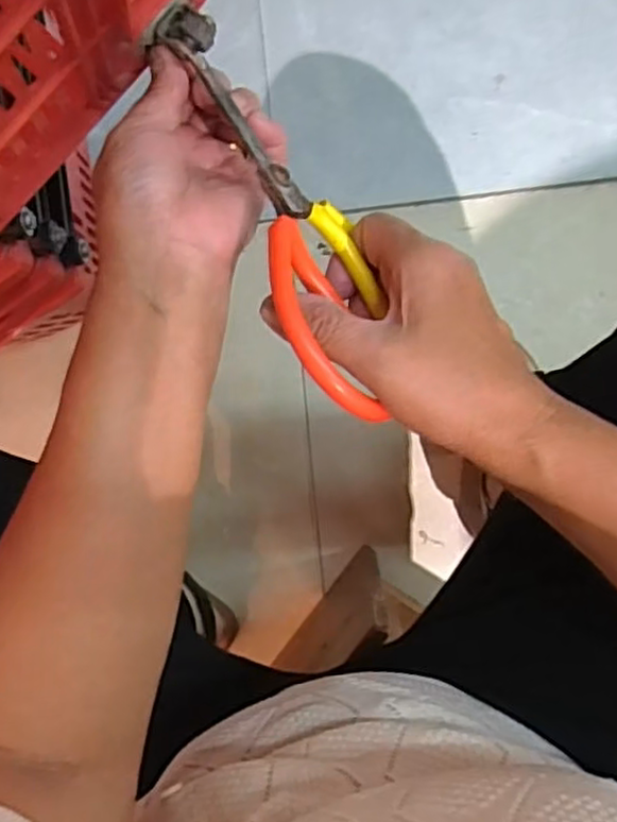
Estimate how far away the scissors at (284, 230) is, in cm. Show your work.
Edge pixels: (173, 41), (387, 420)
Physical size across the line of sight ≈ 19.3 cm
Size in pixels = √((387 - 173)² + (420 - 41)²) = 435 px
Focal length ≈ 740 px
Distance = focal length × physical size / size in pixels = 740 × 19.3 / 435 = 32.8 cm
